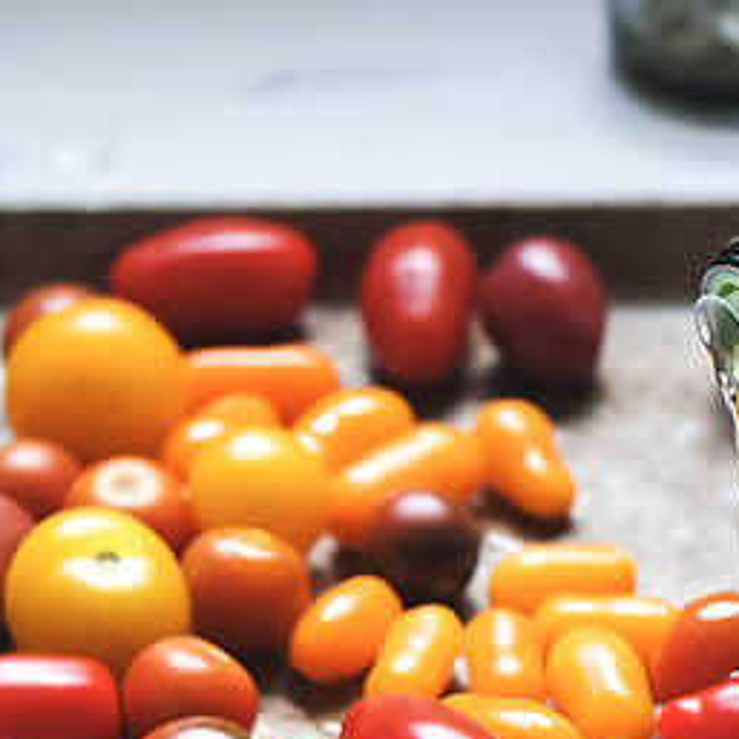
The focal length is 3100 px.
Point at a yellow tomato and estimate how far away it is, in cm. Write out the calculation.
Pixel: (93, 588)
Opposite edges: (10, 573), (188, 602)
Span in the image = sqrt((188 - 10)^2 + (602 - 573)^2) = 180 px
Real span: about 3.2 cm
Depth = focal length * real span / span in the image = 3100 * 3.2 / 180 = 55.1 cm
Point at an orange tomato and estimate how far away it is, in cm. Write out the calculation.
Pixel: (96, 381)
Opposite edges: (7, 375), (185, 386)
Span in the image = sqrt((185 - 7)^2 + (386 - 375)^2) = 178 px
Real span: about 3.4 cm
Depth = focal length * real span / span in the image = 3100 * 3.4 / 178 = 59.2 cm
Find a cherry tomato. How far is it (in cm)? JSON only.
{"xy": [7, 711], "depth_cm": 51.7}
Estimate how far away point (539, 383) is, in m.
0.648
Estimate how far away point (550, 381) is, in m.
0.645
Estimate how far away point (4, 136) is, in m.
0.773
